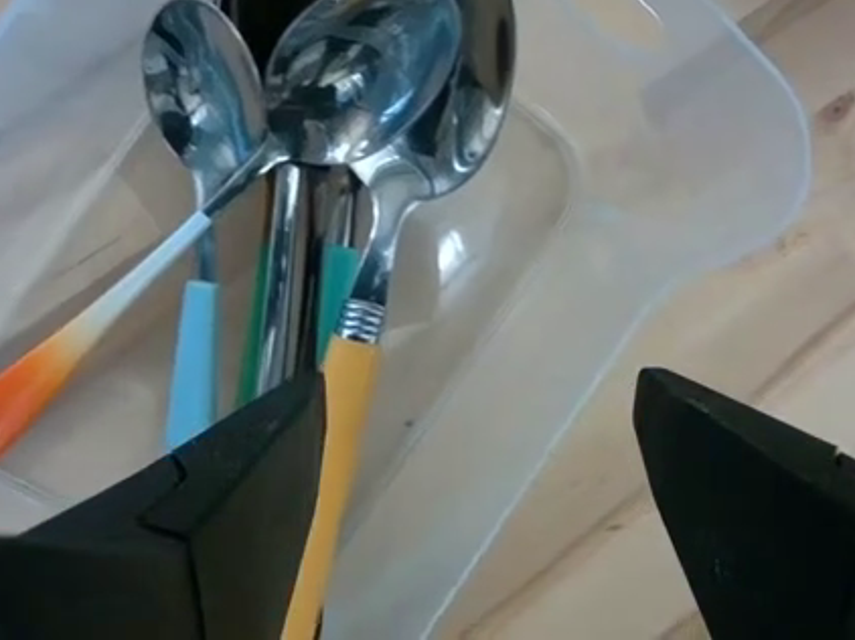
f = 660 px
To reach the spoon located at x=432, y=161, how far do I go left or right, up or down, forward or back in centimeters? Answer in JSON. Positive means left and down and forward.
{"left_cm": 0.8, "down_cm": -2.9, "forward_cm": 6.2}

